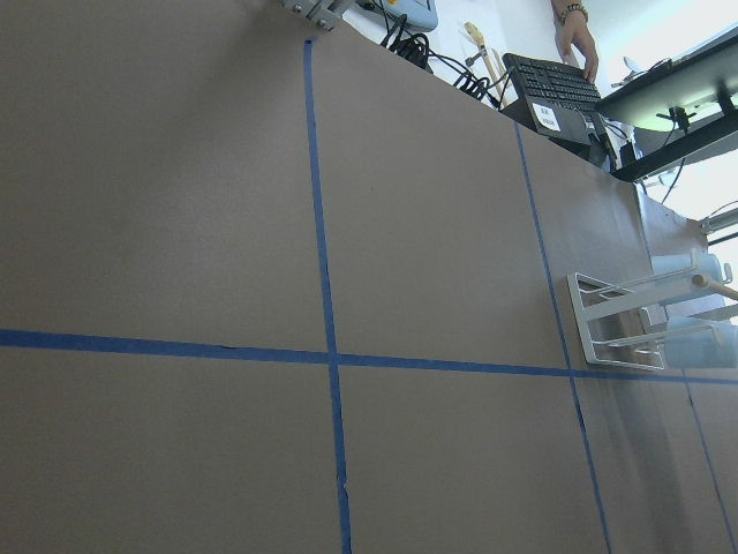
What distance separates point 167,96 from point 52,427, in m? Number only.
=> 0.267
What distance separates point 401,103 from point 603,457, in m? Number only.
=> 0.520
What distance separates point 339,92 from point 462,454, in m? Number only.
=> 0.397
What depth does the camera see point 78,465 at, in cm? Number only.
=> 31.3
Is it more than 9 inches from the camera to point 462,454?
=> Yes
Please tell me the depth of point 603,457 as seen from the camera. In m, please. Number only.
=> 0.696
